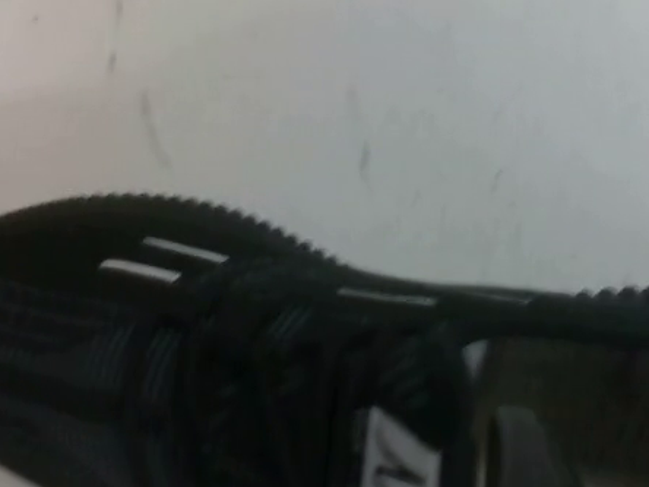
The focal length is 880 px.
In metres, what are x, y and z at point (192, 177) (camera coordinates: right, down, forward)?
(-0.042, -0.021, 0.284)

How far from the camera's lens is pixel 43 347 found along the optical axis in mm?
231

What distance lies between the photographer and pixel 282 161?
0.916 feet

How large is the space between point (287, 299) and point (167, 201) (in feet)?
0.280

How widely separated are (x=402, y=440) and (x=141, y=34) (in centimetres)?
18.1

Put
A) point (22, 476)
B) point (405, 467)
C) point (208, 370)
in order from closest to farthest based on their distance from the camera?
point (405, 467)
point (208, 370)
point (22, 476)

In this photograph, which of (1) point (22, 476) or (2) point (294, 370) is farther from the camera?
(1) point (22, 476)

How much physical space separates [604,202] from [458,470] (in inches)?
5.47

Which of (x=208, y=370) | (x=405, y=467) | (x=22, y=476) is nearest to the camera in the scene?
(x=405, y=467)

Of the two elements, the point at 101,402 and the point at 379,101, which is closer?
the point at 101,402

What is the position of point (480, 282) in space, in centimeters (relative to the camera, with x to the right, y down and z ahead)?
(4.7, 1.2, 26.6)

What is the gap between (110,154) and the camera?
290 mm

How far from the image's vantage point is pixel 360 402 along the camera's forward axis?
0.172 metres

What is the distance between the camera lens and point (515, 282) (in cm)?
26.4

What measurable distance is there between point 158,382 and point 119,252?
0.156 ft

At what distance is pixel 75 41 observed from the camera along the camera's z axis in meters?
0.293

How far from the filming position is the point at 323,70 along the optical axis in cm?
27.8

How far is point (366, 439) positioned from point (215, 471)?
0.146 ft

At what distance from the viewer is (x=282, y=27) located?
0.281m

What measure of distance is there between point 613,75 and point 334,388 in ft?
0.460

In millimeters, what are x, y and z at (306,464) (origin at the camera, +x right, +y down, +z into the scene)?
(-4, 46, 181)

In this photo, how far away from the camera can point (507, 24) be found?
10.55 inches

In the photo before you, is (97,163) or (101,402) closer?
(101,402)
